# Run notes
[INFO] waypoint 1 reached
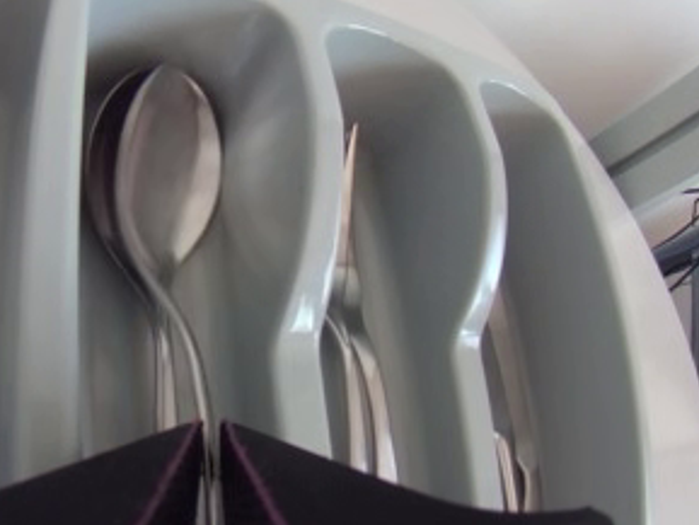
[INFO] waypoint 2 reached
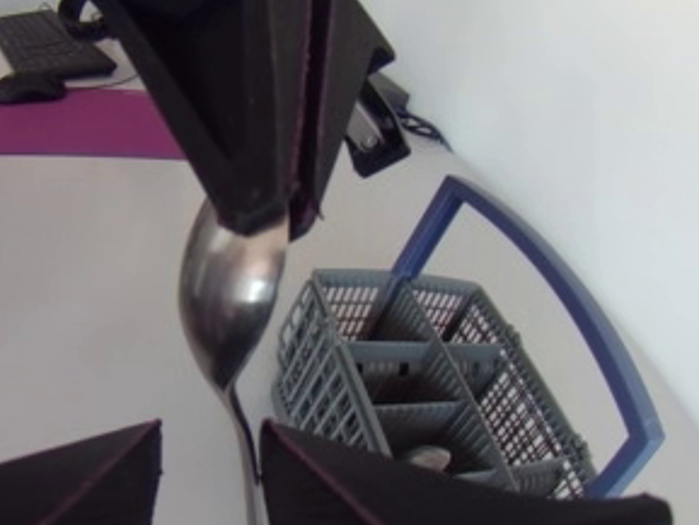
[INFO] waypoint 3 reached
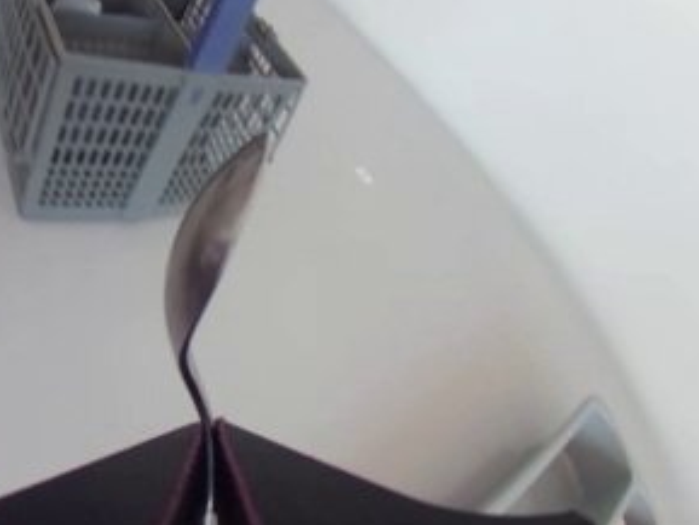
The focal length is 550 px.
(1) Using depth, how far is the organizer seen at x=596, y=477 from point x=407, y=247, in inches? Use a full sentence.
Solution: The distance of the organizer seen at x=596, y=477 from point x=407, y=247 is about 10.6 inches.
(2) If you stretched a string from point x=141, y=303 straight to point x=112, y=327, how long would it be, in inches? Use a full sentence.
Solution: The straight-line distance between point x=141, y=303 and point x=112, y=327 is 1.0 inches.
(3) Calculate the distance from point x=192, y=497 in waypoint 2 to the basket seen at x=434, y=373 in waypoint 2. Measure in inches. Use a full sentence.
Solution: The estimated distance from the basket seen at x=434, y=373 in waypoint 2 to point x=192, y=497 in waypoint 2 is 7.0 inches.
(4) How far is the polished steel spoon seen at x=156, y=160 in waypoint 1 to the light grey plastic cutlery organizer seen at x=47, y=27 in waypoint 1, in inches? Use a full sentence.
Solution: Between the polished steel spoon seen at x=156, y=160 in waypoint 1 and the light grey plastic cutlery organizer seen at x=47, y=27 in waypoint 1, the distance is 2.0 inches.
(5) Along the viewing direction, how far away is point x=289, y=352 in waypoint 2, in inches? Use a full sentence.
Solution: The estimated depth of point x=289, y=352 in waypoint 2 from the camera is 15.2 inches.
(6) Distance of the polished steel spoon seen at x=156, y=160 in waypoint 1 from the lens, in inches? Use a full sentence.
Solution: The distance from the camera to the polished steel spoon seen at x=156, y=160 in waypoint 1 is 5.6 inches.
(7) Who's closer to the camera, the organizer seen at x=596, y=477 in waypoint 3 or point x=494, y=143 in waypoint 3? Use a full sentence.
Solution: Between the organizer seen at x=596, y=477 in waypoint 3 and point x=494, y=143 in waypoint 3, the one that comes first in depth is the organizer seen at x=596, y=477 in waypoint 3.
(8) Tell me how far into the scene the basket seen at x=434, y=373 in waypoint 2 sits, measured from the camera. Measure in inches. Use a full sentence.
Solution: The distance from the camera to the basket seen at x=434, y=373 in waypoint 2 is 13.9 inches.
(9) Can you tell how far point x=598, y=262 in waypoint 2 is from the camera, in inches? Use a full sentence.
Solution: The range from the camera to point x=598, y=262 in waypoint 2 is 31.9 inches.
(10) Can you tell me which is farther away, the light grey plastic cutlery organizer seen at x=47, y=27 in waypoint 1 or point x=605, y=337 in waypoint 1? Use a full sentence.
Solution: Between the light grey plastic cutlery organizer seen at x=47, y=27 in waypoint 1 and point x=605, y=337 in waypoint 1, the more distant from the lens is point x=605, y=337 in waypoint 1.
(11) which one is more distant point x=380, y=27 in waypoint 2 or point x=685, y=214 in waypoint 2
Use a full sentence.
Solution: Comparing how far point x=380, y=27 in waypoint 2 and point x=685, y=214 in waypoint 2 are from the camera, the farther is point x=380, y=27 in waypoint 2.
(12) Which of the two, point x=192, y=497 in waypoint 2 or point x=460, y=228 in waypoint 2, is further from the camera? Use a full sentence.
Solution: Between point x=460, y=228 in waypoint 2 and point x=192, y=497 in waypoint 2, the one that lies farther from the camera is point x=460, y=228 in waypoint 2.
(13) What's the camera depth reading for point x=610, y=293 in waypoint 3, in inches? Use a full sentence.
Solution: Measured from the camera, point x=610, y=293 in waypoint 3 is 25.9 inches away.
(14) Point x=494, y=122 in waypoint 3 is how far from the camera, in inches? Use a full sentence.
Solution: Along the camera's viewing axis, point x=494, y=122 in waypoint 3 is 28.4 inches out.
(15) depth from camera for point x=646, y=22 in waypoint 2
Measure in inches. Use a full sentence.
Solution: The camera is separated from point x=646, y=22 in waypoint 2 by 27.6 inches.
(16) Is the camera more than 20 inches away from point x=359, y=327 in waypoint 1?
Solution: No.
